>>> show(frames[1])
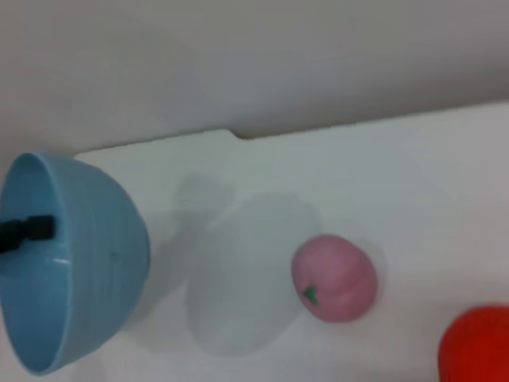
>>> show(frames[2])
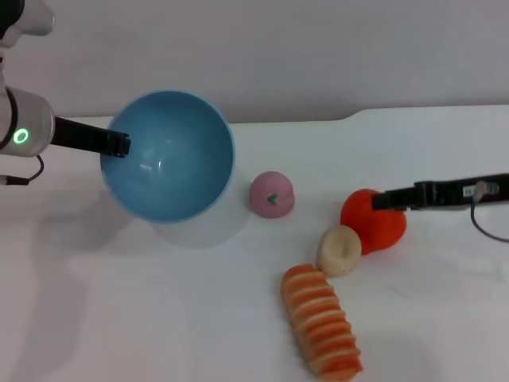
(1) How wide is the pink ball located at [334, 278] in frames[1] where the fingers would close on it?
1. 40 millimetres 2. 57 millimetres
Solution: 2. 57 millimetres
